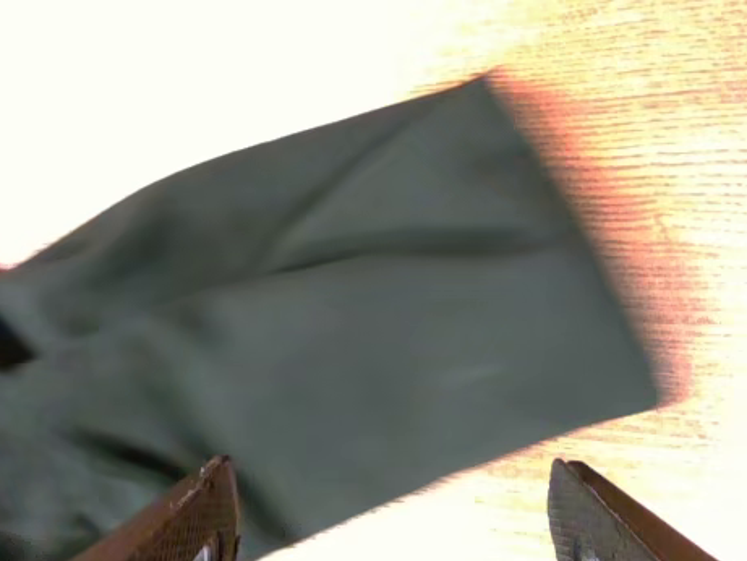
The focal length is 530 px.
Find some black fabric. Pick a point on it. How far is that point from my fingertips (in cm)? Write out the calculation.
Where the fingertips would meet: at (403, 483), depth ~ 9.5 cm
Black fabric: at (329, 313), depth ~ 21.3 cm
Ahead = object depth - fingertip depth = 21.3 - 9.5 = 11.8 cm
Right of the fingertips ~ -3.0 cm
Down from the fingertips ~ -2.5 cm
Total distance = sqrt(ahead**2 + right**2 + down**2) = sqrt(11.8**2 + (-3.0)**2 + (-2.5)**2) = 12.4 cm
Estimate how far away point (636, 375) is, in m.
0.186
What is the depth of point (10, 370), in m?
0.259
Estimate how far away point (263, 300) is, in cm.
21.8
